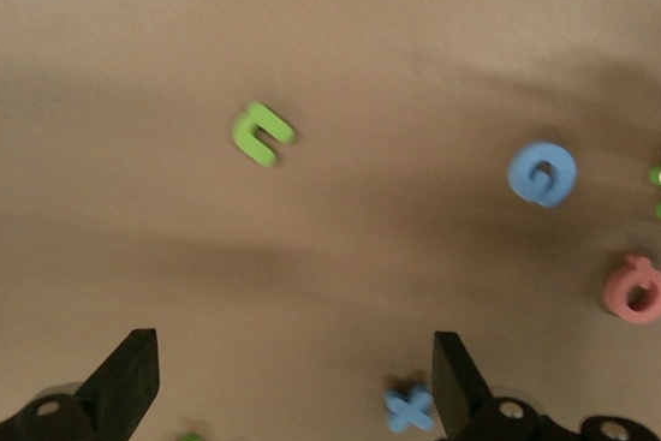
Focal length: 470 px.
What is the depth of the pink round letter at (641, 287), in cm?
24.7
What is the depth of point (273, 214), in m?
0.236
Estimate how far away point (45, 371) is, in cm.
24.6
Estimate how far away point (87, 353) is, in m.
0.246
